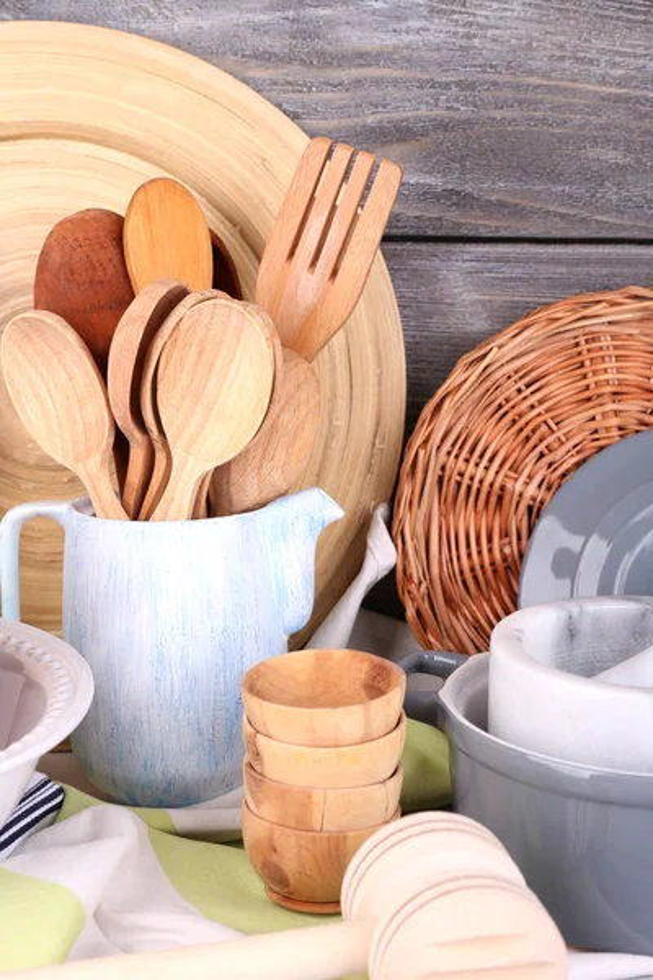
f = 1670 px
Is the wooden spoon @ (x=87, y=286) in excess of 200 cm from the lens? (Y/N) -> N
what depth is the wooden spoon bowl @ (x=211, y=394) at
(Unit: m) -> 0.783 m
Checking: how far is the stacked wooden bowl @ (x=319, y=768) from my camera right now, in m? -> 0.700 m
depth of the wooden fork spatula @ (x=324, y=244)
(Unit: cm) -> 89.8 cm
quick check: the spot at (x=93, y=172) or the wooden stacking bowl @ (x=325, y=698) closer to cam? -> The wooden stacking bowl @ (x=325, y=698)
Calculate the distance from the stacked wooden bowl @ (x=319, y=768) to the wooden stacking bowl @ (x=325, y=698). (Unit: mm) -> 51 mm
